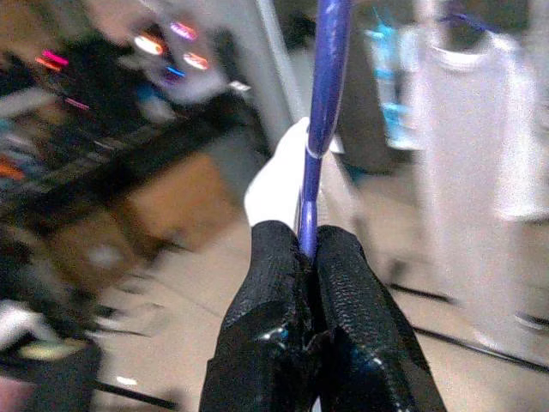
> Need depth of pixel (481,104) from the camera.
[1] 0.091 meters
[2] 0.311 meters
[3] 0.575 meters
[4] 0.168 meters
[3]
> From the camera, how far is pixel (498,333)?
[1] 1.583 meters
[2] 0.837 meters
[2]
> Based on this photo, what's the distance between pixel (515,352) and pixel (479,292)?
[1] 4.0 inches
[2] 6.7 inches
[2]
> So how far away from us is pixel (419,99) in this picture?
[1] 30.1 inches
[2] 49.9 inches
[1]
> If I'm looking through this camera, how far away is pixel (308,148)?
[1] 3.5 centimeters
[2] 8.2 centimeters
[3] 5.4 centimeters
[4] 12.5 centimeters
[2]
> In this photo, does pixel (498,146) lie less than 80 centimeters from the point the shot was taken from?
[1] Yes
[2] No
[1]
